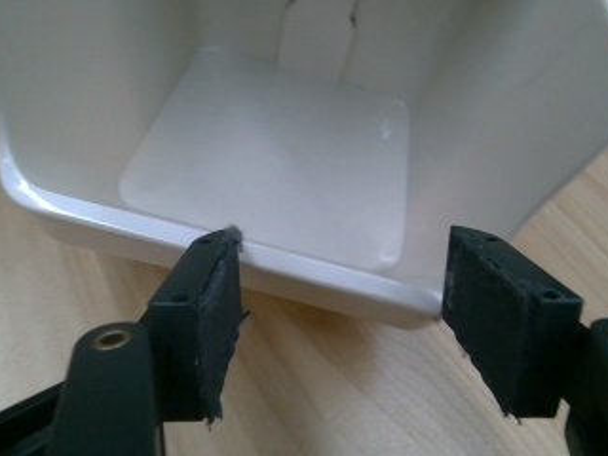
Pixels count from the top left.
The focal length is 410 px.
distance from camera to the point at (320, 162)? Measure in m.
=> It's 0.206 m away.
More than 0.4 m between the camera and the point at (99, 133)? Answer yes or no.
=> No.
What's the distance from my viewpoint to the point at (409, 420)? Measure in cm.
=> 14.6 cm, roughly.
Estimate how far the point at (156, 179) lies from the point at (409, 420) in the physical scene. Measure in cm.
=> They're about 14.2 cm apart.
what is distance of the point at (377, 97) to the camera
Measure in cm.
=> The camera is 23.9 cm from the point at (377, 97).
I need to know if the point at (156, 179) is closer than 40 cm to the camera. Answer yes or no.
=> Yes.
